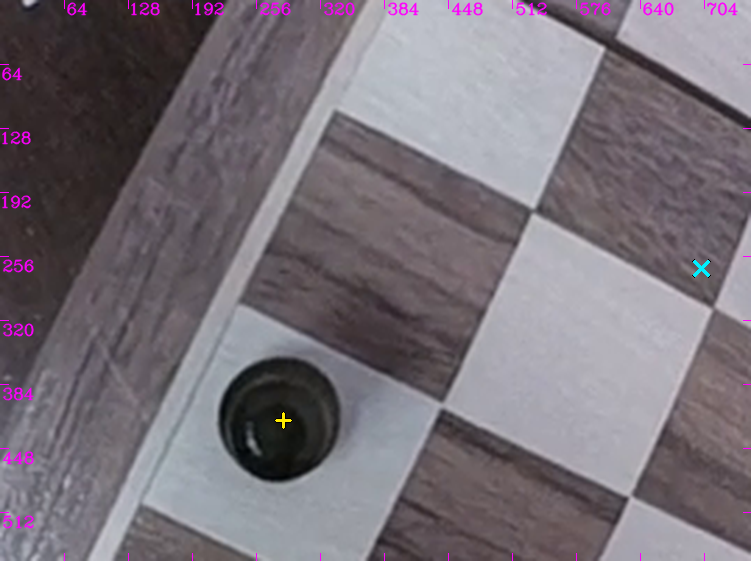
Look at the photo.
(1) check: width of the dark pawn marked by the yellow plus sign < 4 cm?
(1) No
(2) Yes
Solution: (2)
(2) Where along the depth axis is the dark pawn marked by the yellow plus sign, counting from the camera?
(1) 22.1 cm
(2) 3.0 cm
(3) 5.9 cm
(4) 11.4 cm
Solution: (4)
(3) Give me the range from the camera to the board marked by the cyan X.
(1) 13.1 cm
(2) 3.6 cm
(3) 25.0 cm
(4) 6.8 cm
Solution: (1)
